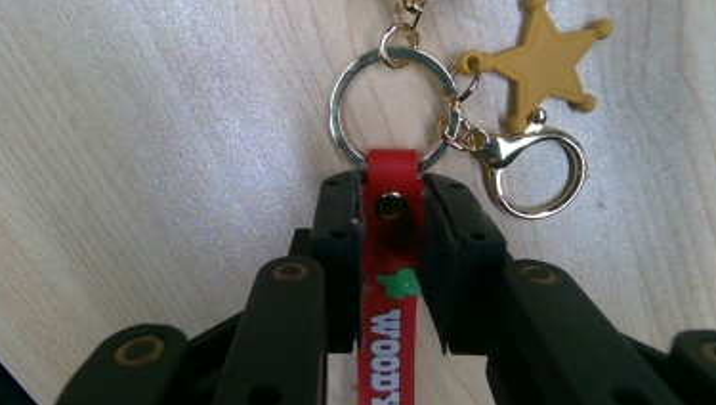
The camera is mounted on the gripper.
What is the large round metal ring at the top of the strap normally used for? Holding keys
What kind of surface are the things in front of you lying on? They are on a pale surface with a wood grain pattern.
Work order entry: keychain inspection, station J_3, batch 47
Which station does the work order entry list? J_3
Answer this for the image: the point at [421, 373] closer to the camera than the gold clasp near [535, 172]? no
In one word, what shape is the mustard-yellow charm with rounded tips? Star
